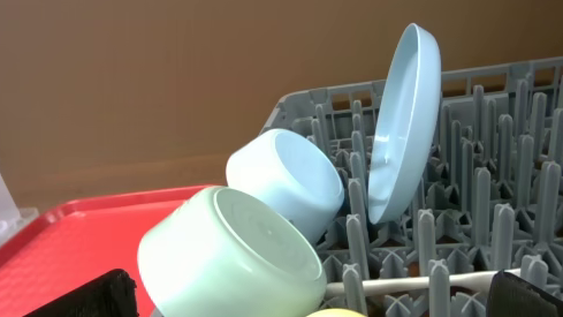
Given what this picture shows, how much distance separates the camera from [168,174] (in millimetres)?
650

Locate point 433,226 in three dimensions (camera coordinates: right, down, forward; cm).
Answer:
(11.1, 5.0, 26.4)

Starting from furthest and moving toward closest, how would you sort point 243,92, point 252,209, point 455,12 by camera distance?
point 243,92
point 455,12
point 252,209

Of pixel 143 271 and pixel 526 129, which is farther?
pixel 526 129

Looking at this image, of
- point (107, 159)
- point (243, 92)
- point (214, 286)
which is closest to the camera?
point (214, 286)

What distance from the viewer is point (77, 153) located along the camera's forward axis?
729mm

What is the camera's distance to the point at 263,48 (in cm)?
56.3

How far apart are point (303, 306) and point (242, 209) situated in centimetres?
6.9

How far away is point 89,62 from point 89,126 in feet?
0.394

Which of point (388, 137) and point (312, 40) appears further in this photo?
point (312, 40)

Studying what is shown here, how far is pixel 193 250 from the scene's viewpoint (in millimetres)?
195

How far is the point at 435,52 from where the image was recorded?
28.4 centimetres

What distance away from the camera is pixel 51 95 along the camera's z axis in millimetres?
675

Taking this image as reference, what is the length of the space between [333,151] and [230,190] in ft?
1.023

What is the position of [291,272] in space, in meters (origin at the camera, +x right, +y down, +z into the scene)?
(0.006, 0.063, 0.207)

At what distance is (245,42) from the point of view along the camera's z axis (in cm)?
56.3

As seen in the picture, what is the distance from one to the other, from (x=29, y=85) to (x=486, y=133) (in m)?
0.735

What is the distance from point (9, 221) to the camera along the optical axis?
574mm

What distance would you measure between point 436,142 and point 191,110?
1.287 feet

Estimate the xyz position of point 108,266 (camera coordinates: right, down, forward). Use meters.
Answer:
(-0.198, 0.125, 0.447)

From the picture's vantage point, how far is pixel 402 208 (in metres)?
0.296

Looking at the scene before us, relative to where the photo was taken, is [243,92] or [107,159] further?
[107,159]

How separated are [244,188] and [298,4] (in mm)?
320
